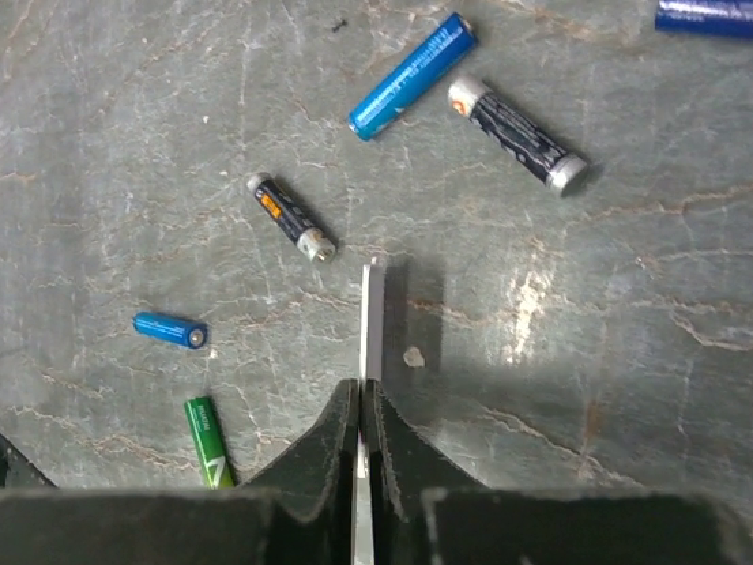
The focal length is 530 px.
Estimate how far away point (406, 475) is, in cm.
8.4
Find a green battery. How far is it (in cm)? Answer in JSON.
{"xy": [199, 409], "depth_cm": 21.8}
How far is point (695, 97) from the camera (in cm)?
11.5
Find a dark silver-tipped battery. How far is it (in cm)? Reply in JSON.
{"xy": [556, 166], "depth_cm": 12.5}
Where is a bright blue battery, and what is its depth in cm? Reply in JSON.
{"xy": [454, 40], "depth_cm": 13.9}
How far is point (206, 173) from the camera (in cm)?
21.9
